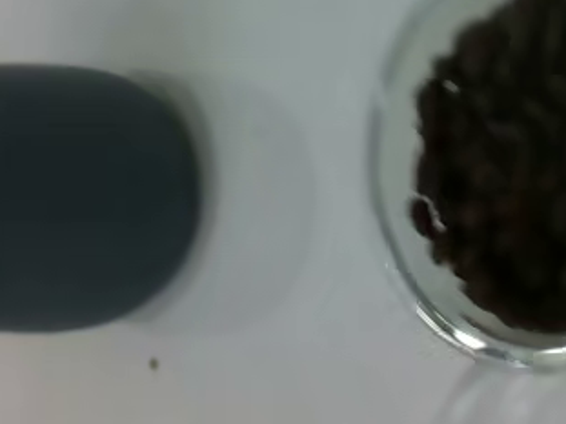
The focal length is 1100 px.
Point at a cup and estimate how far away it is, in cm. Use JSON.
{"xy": [22, 197], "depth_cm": 33.7}
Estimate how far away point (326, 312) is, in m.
0.35
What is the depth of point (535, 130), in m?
0.23
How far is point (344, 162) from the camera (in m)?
0.35
